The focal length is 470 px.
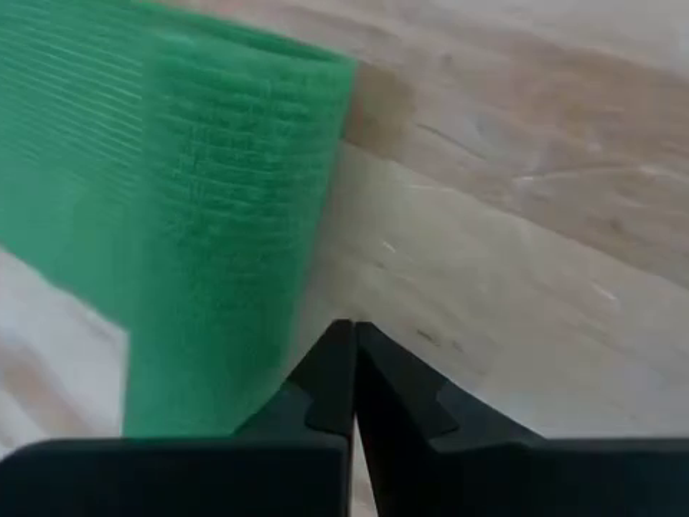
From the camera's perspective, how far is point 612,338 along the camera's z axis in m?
0.089

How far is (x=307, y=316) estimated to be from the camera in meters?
0.119

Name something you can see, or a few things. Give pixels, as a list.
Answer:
- roll [231, 229]

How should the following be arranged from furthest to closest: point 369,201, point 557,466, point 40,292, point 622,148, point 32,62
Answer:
point 40,292, point 32,62, point 369,201, point 622,148, point 557,466

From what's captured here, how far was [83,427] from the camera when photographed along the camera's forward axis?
0.188 m

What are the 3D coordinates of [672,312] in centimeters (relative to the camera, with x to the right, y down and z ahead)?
(5.6, 0.9, 8.4)

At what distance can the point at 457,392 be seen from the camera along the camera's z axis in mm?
71

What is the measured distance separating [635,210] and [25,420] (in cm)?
25.7

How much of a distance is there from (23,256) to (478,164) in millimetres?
172

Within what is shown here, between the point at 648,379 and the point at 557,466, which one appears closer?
the point at 557,466

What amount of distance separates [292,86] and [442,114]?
0.099 ft

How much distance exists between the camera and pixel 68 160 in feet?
0.462

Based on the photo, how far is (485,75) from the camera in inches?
3.39

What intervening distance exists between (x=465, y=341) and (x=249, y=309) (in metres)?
0.051

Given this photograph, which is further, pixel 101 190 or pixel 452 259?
pixel 101 190

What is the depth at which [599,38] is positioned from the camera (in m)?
0.077

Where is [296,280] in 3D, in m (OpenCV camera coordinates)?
(-0.012, 0.005, 0.114)

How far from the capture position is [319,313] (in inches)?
4.61
